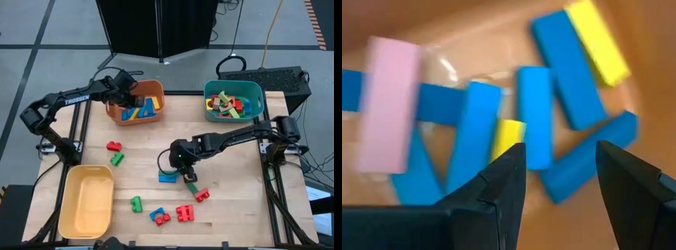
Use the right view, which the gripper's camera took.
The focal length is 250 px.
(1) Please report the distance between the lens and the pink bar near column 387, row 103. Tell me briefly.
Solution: It's about 14 centimeters away.
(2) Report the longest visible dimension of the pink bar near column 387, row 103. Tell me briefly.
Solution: My estimate is 7 centimeters.
